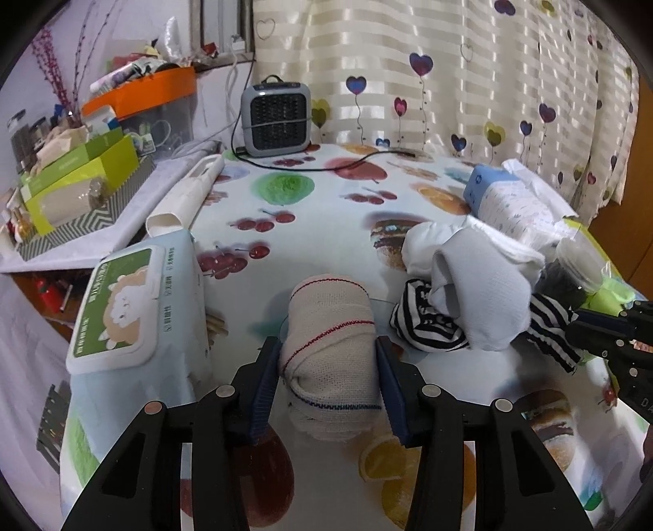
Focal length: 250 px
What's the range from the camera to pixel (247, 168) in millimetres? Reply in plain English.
Approximately 366 mm.
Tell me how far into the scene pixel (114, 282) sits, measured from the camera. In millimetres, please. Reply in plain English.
I'd estimate 112 mm.
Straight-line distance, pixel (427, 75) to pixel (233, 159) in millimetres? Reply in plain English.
Around 512 mm.
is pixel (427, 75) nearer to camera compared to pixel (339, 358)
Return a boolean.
False
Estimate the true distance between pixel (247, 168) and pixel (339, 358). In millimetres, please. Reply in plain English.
Best guess: 365 mm.
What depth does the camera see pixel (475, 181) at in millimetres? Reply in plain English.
Looks like 273 mm.
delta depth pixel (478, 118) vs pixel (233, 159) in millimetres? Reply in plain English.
86 mm.
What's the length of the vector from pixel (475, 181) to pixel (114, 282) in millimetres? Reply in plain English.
It comes to 385 mm.
